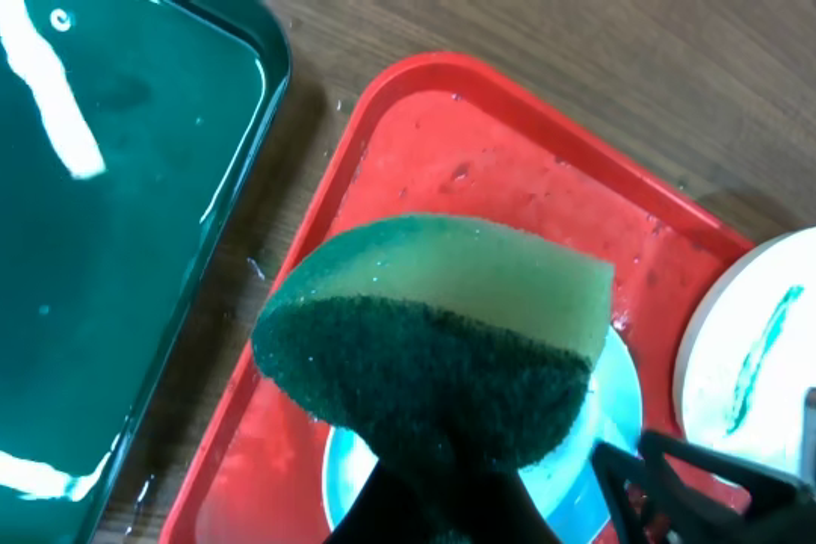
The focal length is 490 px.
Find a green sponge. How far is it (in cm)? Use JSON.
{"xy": [428, 337], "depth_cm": 7.0}
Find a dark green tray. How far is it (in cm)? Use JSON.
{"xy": [123, 89], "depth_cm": 20.0}
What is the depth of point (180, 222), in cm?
21.3
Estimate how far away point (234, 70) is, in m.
0.211
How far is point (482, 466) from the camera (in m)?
0.072
